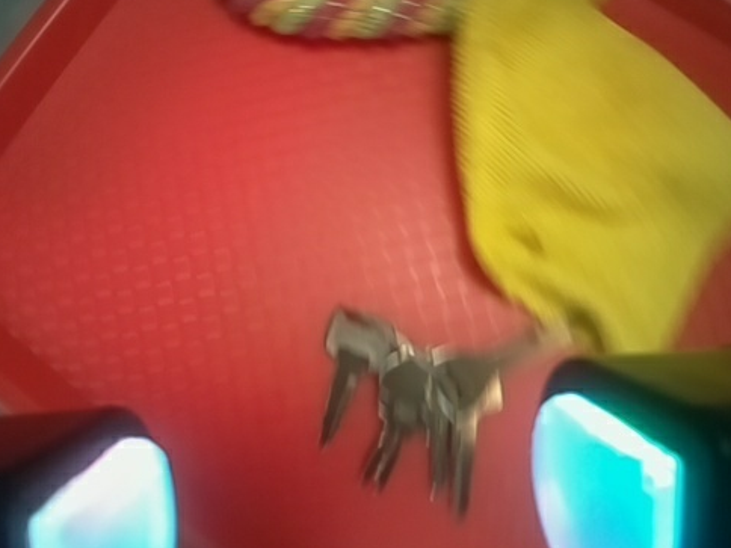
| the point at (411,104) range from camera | 8in. |
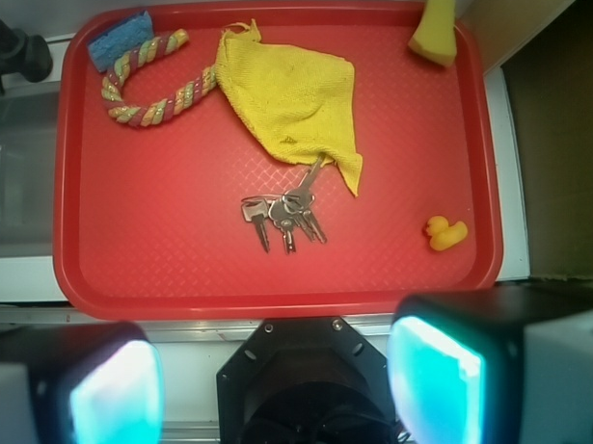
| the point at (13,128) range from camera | 11in. |
